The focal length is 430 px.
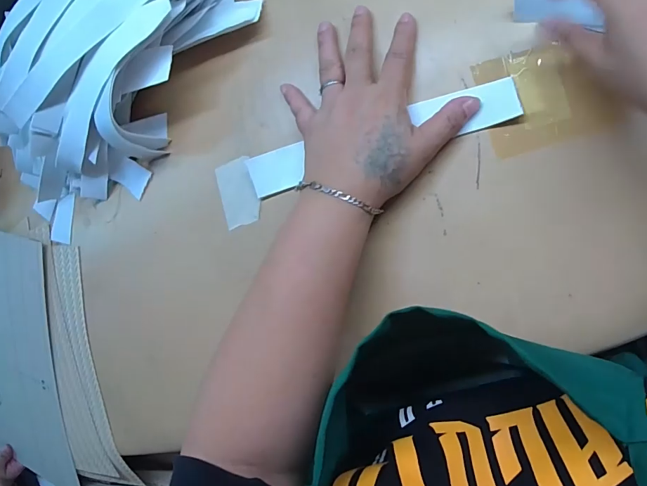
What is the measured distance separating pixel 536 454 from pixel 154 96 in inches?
16.22

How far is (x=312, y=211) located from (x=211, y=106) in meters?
0.158

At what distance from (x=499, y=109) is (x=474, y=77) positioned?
0.032m

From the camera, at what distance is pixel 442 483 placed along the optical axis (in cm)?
18.2

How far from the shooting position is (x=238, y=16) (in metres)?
0.325

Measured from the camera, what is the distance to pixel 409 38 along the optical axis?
284 mm

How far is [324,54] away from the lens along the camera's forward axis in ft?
0.993

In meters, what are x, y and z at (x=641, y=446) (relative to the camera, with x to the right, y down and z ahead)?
(0.129, 0.092, 0.134)

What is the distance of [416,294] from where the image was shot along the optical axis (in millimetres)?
299

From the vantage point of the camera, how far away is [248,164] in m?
0.332

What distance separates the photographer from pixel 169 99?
14.55 inches

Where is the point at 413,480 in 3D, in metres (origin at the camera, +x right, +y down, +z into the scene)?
(0.036, 0.115, 0.183)

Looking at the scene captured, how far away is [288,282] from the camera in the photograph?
0.832ft

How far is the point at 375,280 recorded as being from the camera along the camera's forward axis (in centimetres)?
30.8

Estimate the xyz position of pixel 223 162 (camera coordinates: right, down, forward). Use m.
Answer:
(-0.085, -0.064, 0.350)

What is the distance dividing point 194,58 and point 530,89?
28.6cm
